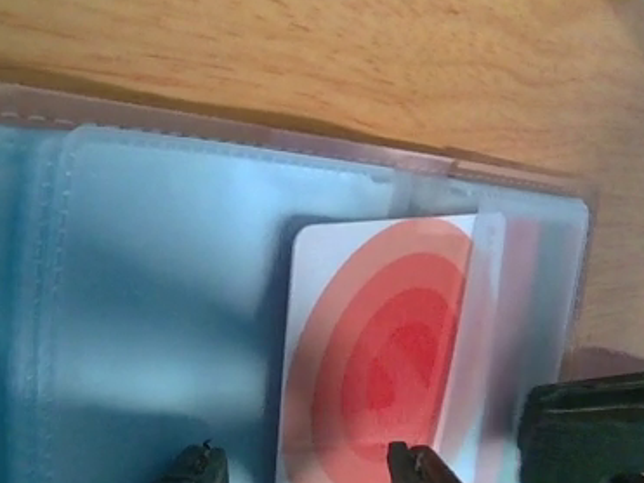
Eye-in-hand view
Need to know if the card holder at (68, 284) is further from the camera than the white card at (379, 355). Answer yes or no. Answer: no
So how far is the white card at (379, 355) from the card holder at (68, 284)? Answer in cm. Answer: 5.5cm
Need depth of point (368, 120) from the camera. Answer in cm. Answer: 11.4cm
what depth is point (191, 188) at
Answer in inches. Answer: 3.4in
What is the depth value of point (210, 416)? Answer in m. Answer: 0.095m
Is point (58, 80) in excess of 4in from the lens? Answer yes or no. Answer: no
